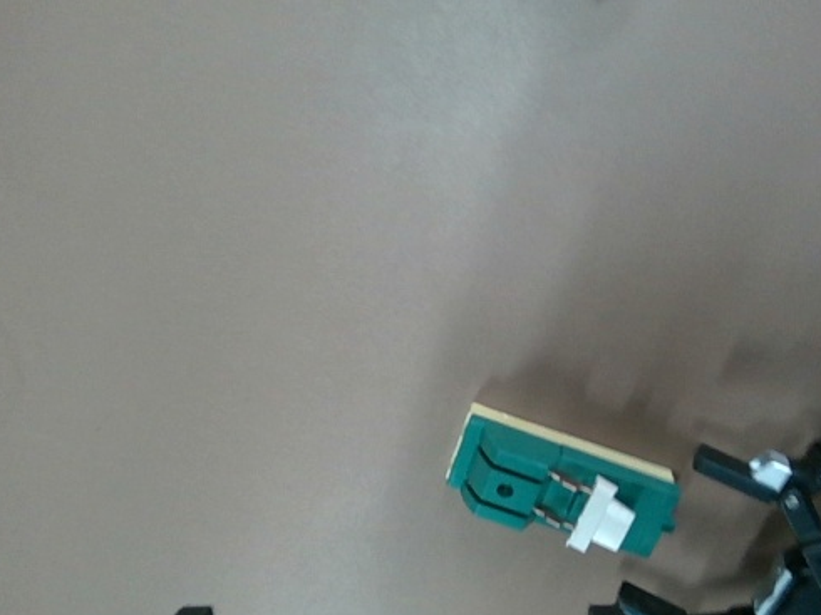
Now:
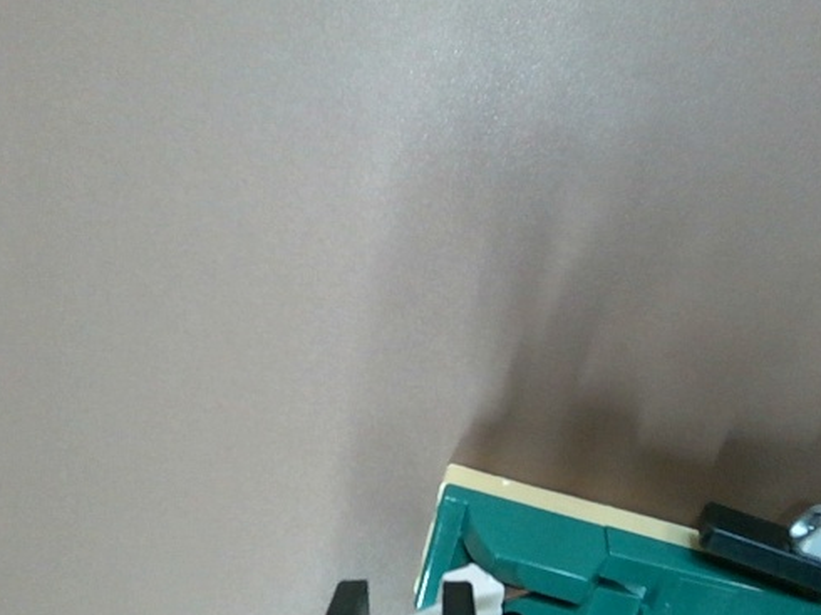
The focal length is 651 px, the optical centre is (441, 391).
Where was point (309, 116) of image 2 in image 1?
[410, 194]
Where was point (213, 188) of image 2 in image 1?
[347, 230]
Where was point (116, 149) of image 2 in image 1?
[290, 202]
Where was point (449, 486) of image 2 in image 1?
[473, 415]
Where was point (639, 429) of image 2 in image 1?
[586, 390]
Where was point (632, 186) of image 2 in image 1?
[592, 252]
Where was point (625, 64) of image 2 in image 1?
[593, 184]
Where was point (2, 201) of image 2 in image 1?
[214, 225]
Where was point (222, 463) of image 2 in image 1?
[333, 393]
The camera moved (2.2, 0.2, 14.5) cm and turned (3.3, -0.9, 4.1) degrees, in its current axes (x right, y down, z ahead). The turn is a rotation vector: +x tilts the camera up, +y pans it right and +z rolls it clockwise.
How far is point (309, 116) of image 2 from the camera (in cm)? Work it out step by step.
In image 1: (410, 194)
Lens distortion: small
Without the rotation = (410, 194) rotated by (-3.3, 0.9, -4.1) degrees = (408, 237)
Shift in y = 237 - 116 = 121 px
Pixels from centre = 237 - 391 = -154 px
Depth = (focal length * move down - pixels from centre * move ahead) / shift = (651 * 0.2 - (-154) * 14.5) / 121 = (130.2 - (-2233)) / 121 = 2363.2 / 121 = 19.5 cm
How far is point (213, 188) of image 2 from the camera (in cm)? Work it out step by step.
In image 1: (347, 230)
Lens distortion: small
Without the rotation = (347, 230) rotated by (-3.3, 0.9, -4.1) degrees = (349, 276)
Shift in x = 349 - 213 = 136 px
Pixels from centre = 349 - 441 = -92 px
Depth = (focal length * move right - pixels from centre * move ahead) / shift = (651 * 2.2 - (-92) * 14.5) / 136 = (1432.2 - (-1334)) / 136 = 2766.2 / 136 = 20.3 cm
